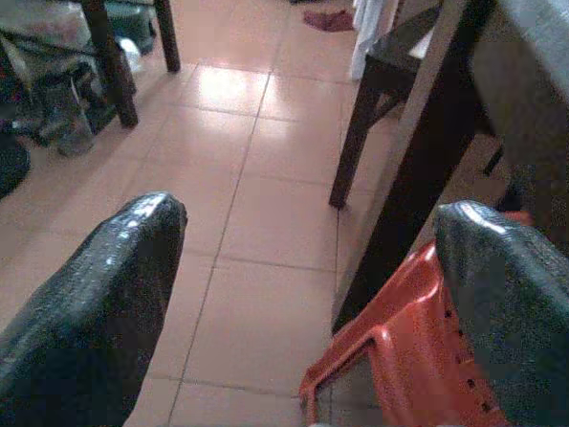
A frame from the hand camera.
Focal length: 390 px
Guess how far pixel (186, 398) is from the lens. A rough figure will do. Don't use digits.
seventy-four centimetres

How far is pixel (93, 93) located from pixel (264, 123)? A rough figure will do. Don't use digits.
fifty-two centimetres

Give the 3D distance separating pixel (186, 398) and pixel (389, 357). A rough figure will do. Don't use digits.
fifty-two centimetres

